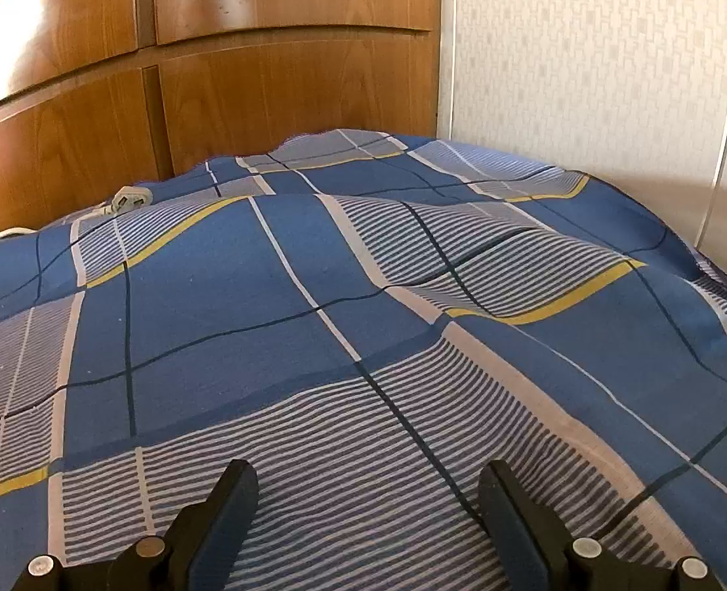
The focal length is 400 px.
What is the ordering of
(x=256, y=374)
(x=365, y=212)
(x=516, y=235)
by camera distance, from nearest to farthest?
(x=256, y=374) < (x=516, y=235) < (x=365, y=212)

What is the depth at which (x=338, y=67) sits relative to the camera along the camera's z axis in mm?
470

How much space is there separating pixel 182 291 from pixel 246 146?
317 millimetres

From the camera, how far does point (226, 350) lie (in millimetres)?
170

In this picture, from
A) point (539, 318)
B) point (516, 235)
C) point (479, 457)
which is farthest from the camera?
point (516, 235)

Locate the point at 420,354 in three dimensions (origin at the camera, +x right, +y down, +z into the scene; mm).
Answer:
(23, 24, 162)

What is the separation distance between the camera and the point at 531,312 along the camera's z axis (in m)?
0.192

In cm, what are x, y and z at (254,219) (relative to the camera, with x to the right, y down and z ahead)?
(-6.5, -4.7, 23.6)

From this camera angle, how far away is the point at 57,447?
0.393 feet

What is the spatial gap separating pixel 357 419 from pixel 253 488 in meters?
0.048

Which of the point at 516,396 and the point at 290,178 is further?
the point at 290,178

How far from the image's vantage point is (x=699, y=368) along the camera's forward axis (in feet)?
0.490

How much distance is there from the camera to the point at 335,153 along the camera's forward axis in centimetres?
45.2

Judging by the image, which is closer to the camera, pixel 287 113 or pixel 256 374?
pixel 256 374

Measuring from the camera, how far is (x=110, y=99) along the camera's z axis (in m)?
0.355

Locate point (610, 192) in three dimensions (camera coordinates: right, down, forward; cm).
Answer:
(23.1, -10.7, 32.4)

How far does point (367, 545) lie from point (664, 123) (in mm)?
417

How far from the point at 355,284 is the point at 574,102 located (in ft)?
1.166

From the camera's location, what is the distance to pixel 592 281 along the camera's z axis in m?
0.193

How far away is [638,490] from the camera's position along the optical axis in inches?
3.06

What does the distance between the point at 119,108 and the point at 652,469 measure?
52.9 cm

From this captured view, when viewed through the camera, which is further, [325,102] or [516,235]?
[325,102]

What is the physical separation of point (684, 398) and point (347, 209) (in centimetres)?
20.2
